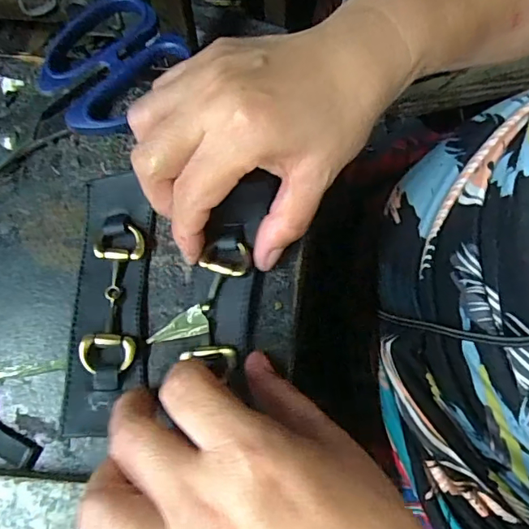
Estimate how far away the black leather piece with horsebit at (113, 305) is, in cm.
24.7
